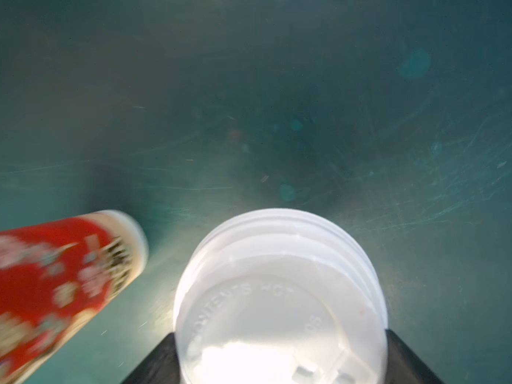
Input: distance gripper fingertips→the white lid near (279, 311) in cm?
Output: 2.3 cm
